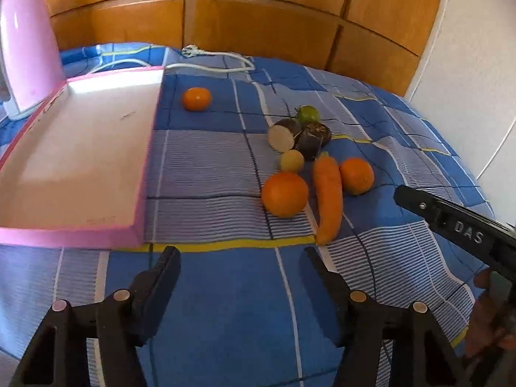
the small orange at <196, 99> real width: 4.0cm
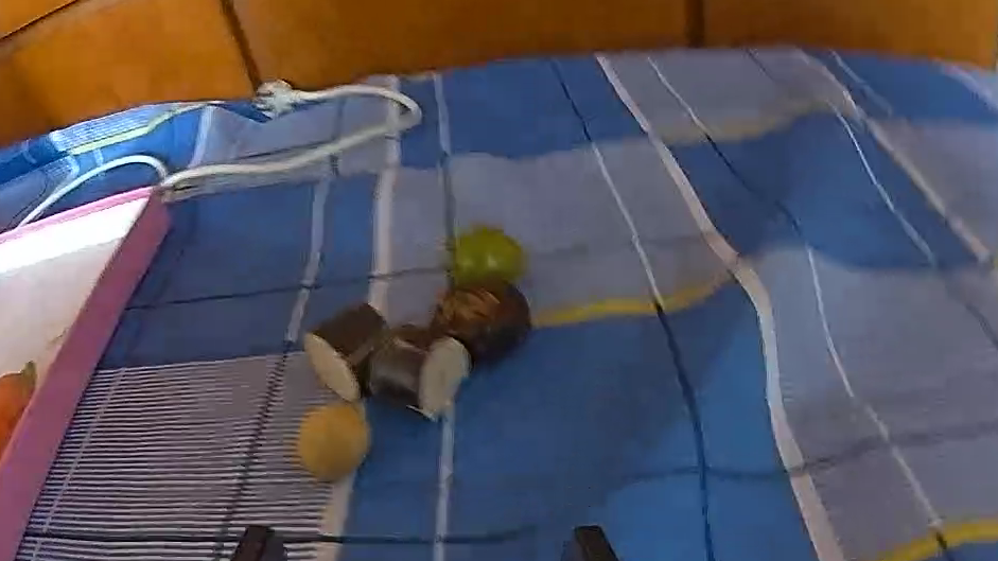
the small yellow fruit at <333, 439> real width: 2.7cm
